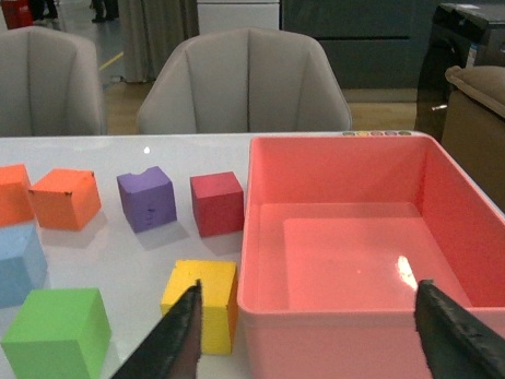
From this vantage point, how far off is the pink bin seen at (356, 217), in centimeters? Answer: The camera is 59.9 centimeters from the pink bin seen at (356, 217).
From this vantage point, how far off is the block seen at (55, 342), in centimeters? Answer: The camera is 34.3 centimeters from the block seen at (55, 342).
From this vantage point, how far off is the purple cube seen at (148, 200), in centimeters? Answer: The camera is 56.5 centimeters from the purple cube seen at (148, 200).
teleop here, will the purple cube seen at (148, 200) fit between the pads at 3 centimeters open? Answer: Nope
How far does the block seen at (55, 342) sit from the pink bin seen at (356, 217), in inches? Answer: Best guess: 15.9 inches.
